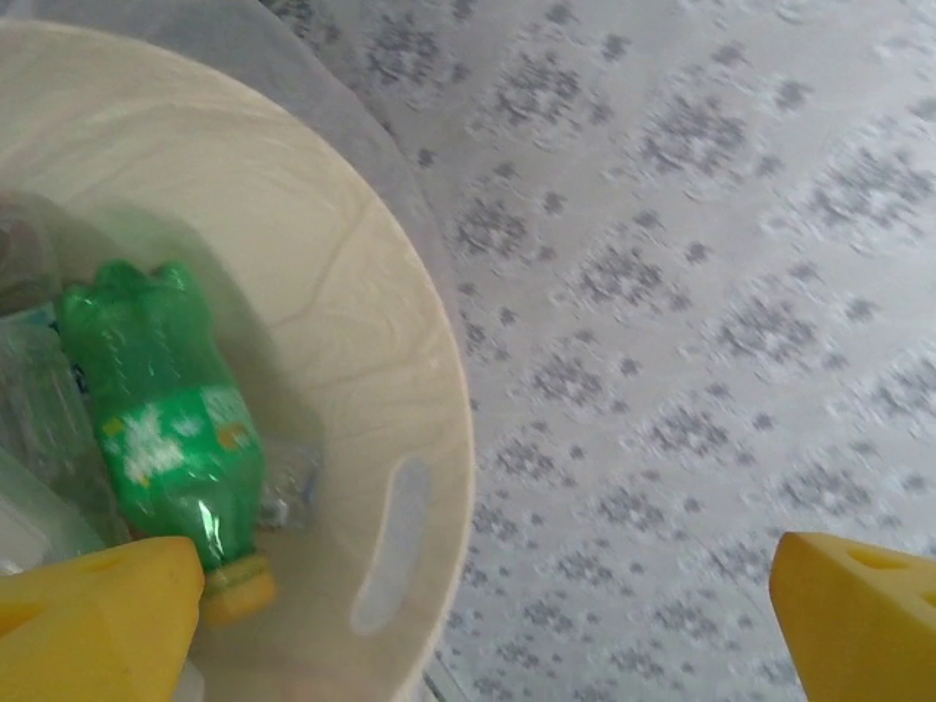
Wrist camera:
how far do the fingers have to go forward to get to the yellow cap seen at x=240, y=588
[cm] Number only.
10.0
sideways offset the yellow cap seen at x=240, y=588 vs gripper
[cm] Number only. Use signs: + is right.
-9.9
